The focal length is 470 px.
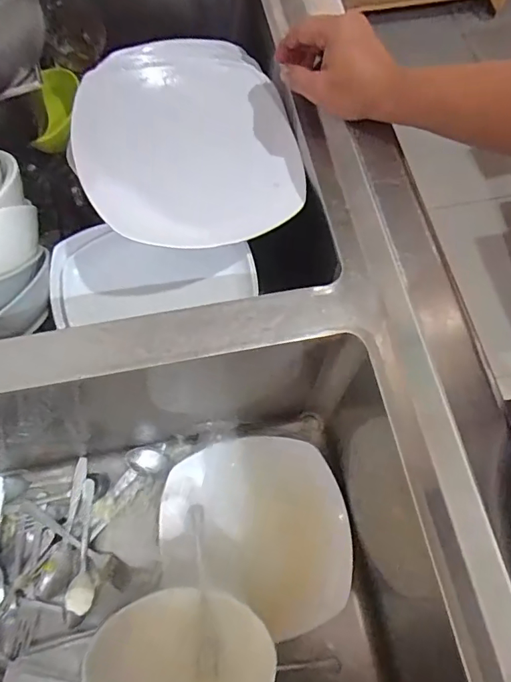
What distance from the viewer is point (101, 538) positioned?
62.7 centimetres

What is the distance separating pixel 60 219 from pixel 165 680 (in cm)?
58.0

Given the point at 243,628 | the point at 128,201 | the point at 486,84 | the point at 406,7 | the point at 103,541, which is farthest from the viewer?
the point at 406,7

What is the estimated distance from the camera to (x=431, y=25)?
2.046 meters

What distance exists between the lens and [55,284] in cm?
55.2

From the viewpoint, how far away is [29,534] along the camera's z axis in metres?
0.627

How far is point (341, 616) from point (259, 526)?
14.0cm

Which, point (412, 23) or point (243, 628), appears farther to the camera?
point (412, 23)

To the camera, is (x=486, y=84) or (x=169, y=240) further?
(x=169, y=240)

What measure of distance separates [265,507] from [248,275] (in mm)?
301

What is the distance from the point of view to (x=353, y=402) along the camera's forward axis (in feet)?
2.048

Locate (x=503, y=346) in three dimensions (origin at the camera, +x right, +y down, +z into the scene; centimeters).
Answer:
(75.3, 1.5, 143.4)

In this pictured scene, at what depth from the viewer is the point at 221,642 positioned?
50.5 cm

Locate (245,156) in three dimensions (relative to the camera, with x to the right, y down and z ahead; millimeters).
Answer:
(-11, -207, 532)

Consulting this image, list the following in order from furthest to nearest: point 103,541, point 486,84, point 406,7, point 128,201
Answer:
point 406,7 > point 103,541 > point 128,201 > point 486,84

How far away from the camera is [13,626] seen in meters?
0.583

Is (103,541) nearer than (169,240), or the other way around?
(169,240)

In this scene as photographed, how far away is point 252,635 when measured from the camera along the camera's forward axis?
20.10 inches

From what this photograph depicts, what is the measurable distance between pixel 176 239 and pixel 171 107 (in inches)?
6.54

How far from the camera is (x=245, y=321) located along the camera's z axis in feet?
1.361

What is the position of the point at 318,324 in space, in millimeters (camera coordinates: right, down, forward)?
(55, -14, 414)

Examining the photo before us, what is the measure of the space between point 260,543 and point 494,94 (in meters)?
0.536

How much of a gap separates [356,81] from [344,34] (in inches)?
1.58
